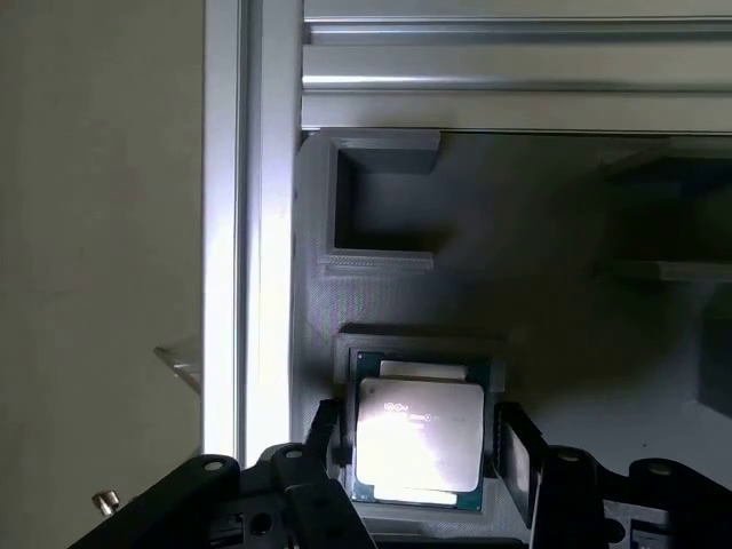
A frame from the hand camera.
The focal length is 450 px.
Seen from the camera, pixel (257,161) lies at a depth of 17.0 centimetres.
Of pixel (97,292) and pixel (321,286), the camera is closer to pixel (321,286).
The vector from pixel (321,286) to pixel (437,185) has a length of 5.4 centimetres.
